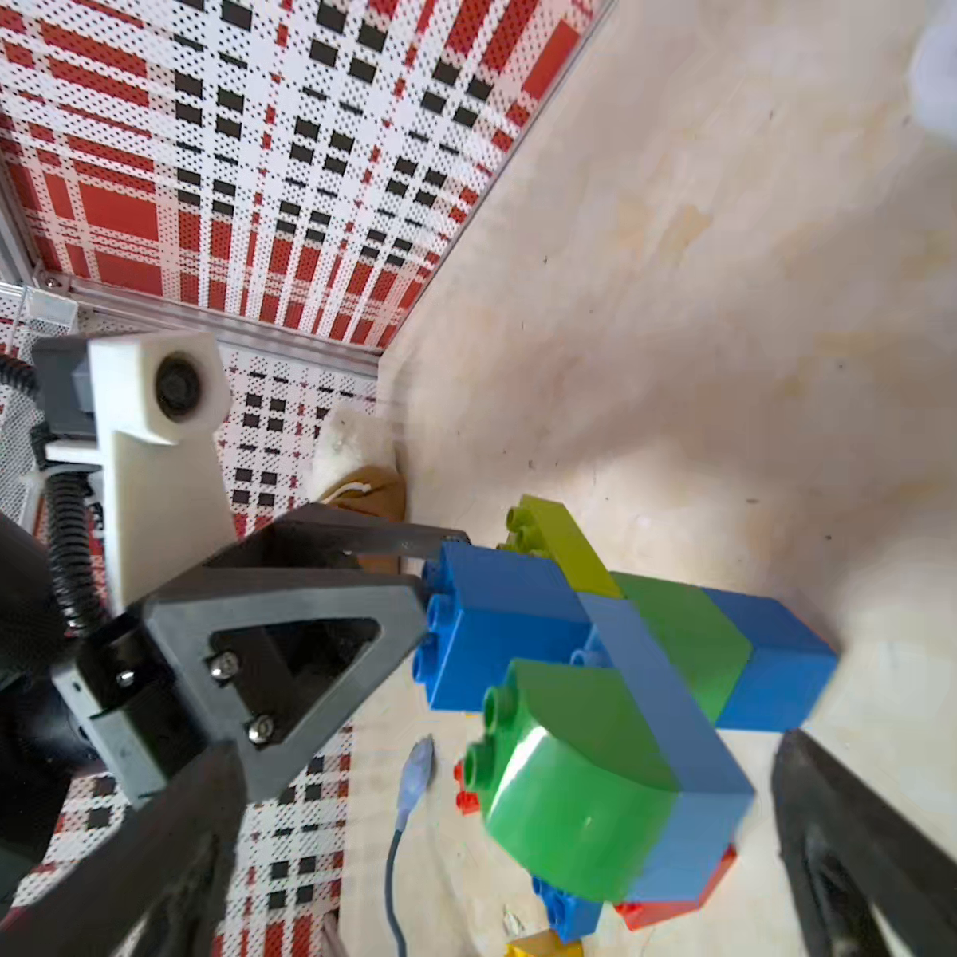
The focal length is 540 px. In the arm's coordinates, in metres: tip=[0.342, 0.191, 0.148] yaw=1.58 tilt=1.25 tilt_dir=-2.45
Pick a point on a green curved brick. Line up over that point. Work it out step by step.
Green curved brick: pixel (568, 775)
Where the gripper would land: (653, 765)
Error right in the image: about -0.009 m
Error up in the image: about -0.002 m
Image right, in the arm's axes = (cos(yaw), sin(yaw)) = (cos(1.58), sin(1.58)) = (-0.009, 1.000)
Image up, in the arm's axes = (-sin(yaw), cos(yaw)) = (-1.000, -0.009)
Move = error right * image right + error up * image up = -0.009 * (-0.009, 1.000) + (-0.002) * (-1.000, -0.009) = (0.002, -0.009) m
New position = tip + move = (0.342, 0.191) + (0.002, -0.009) = (0.344, 0.182) m
Distance to move = sqrt(0.002^2 + (-0.009)^2) = 0.009 m
Lined up to begin with (within 0.02 m)? 0.009 < 0.02, so yes
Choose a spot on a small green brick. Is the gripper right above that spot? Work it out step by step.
Small green brick: pixel (706, 649)
Where the gripper would land: (653, 765)
Error right in the image: about -0.029 m, after correcting for the viewing angle (in raw pixels, the point is right of the landing spot)
Error up in the image: about 0.025 m
Image right, in the arm's axes = (cos(yaw), sin(yaw)) = (cos(1.58), sin(1.58)) = (-0.009, 1.000)
Image up, in the arm's axes = (-sin(yaw), cos(yaw)) = (-1.000, -0.009)
Move = error right * image right + error up * image up = -0.029 * (-0.009, 1.000) + 0.025 * (-1.000, -0.009) = (-0.025, -0.029) m
New position = tip + move = (0.342, 0.191) + (-0.025, -0.029) = (0.317, 0.162) m
Distance to move = sqrt((-0.025)^2 + (-0.029)^2) = 0.038 m
Lined up (within 0.02 m)? 0.038 >= 0.02, so no
